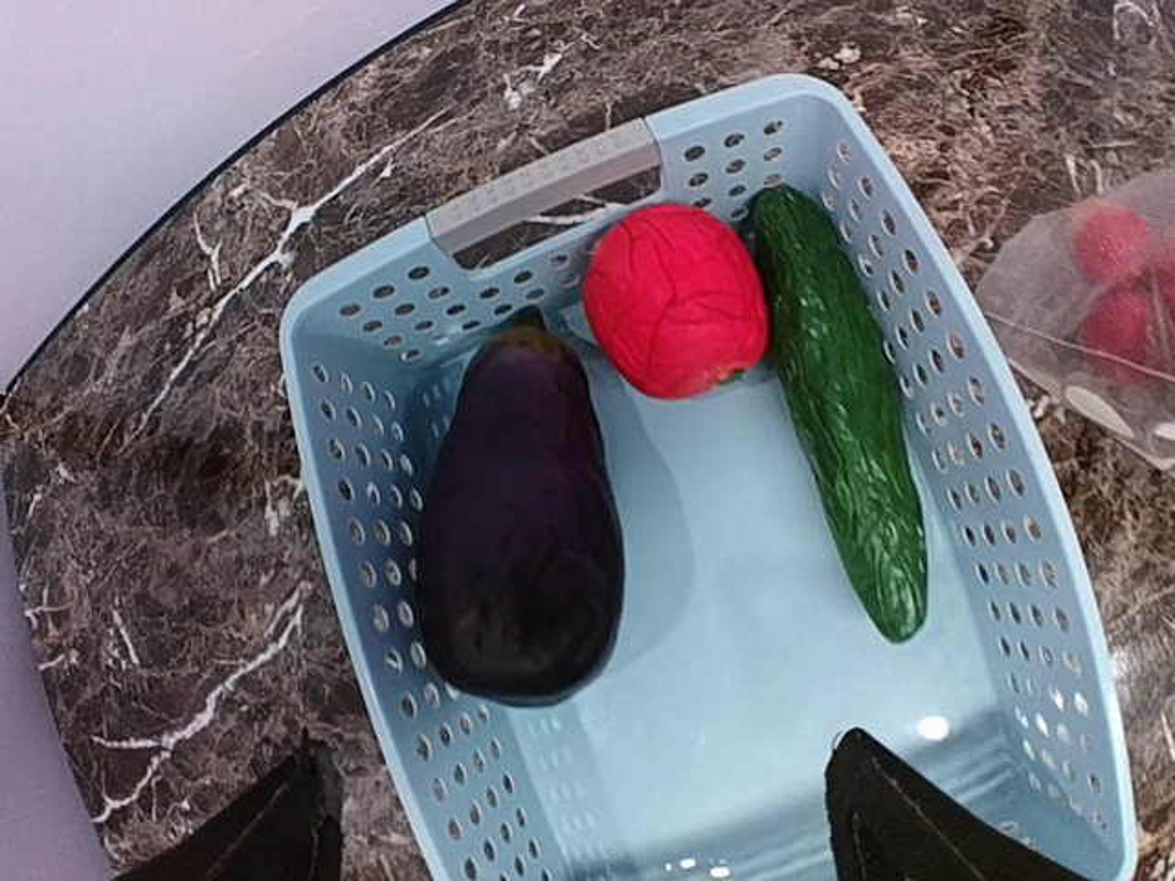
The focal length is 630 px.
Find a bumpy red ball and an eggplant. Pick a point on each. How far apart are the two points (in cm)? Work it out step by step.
Bumpy red ball: at (674, 307), depth: about 19.5 cm
Eggplant: at (520, 560), depth: about 18.4 cm
Offset in the image plane: about 9.1 cm
Depth offset = 19.5 - 18.4 = 1.1 cm
Straight-line distance = sqrt(offset in the image plane^2 + depth offset^2) = sqrt(9.1^2 + 1.1^2) = 9.2 cm
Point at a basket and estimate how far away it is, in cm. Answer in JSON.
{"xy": [680, 769], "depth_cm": 22.4}
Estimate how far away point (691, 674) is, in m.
0.230
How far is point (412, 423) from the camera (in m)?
0.267
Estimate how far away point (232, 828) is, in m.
0.062
